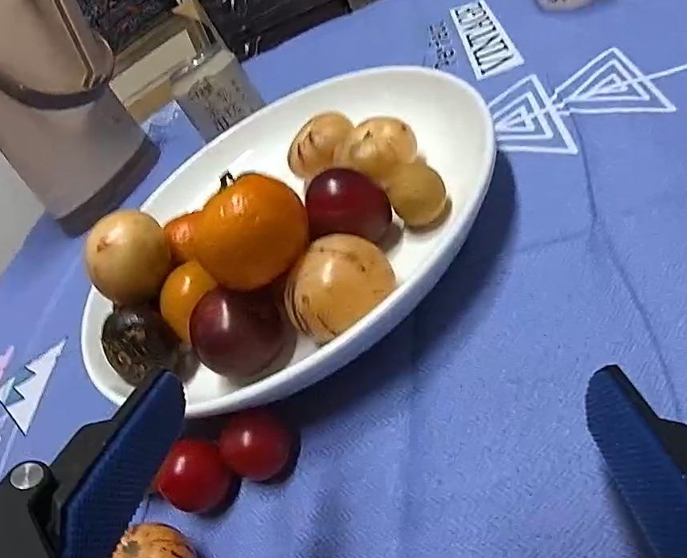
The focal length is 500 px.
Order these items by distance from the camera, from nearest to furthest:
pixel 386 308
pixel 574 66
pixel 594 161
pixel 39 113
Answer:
1. pixel 386 308
2. pixel 594 161
3. pixel 574 66
4. pixel 39 113

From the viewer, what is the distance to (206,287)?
0.726 ft

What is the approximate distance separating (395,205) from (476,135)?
0.169ft

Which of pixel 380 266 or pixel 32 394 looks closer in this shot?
pixel 380 266

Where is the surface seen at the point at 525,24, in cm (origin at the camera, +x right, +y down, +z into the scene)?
(14.3, -20.2, 33.6)

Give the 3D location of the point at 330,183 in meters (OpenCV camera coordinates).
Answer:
(-0.006, -0.042, 0.214)

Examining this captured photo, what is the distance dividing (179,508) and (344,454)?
0.07 metres

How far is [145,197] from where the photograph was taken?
470 mm

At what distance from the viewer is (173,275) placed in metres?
0.23

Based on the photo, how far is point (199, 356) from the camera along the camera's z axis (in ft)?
0.65

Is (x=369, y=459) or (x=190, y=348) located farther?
(x=190, y=348)

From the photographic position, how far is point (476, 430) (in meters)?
0.16

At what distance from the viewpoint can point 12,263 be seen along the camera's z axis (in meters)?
0.58

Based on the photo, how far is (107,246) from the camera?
0.21m

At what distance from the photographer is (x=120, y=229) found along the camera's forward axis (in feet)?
0.71

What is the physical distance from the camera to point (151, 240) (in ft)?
0.73

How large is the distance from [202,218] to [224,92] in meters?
0.24

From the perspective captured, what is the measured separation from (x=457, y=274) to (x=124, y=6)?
158.1 cm

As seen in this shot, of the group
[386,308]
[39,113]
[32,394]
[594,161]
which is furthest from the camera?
[39,113]

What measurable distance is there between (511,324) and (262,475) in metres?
0.11

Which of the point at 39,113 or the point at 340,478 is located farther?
the point at 39,113

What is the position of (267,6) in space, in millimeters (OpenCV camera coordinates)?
(-232, -776, 1257)

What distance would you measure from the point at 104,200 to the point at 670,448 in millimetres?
545
